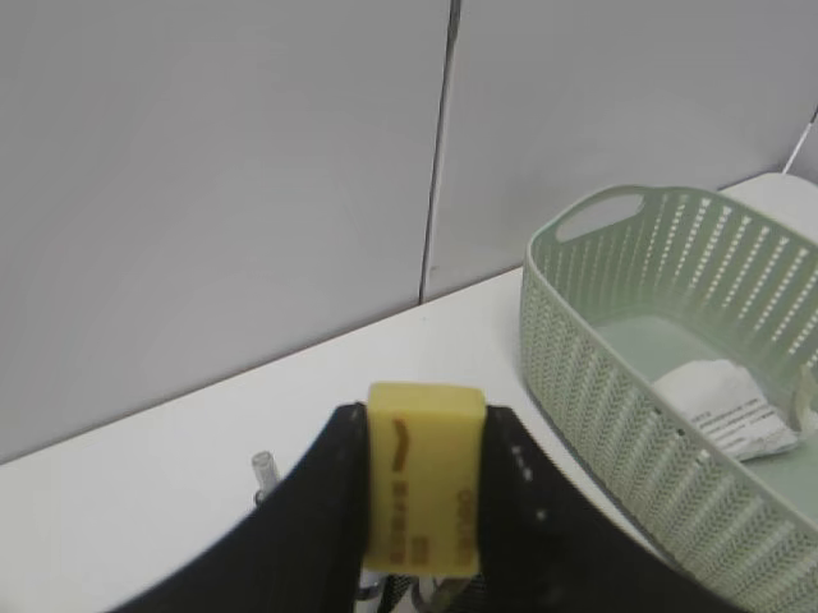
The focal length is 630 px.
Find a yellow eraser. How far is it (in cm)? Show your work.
Position in the image: (424, 427)
Edges: (419, 574), (427, 385)
Apparent span = √((427 − 419)² + (574 − 385)²) = 189 px
True span ≈ 3.3 cm
Distance = focal length × true span ÷ apparent span = 630 × 3.3 ÷ 189 = 11.0 cm
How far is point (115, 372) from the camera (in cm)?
29.8
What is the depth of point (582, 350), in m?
0.274
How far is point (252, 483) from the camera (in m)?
0.294
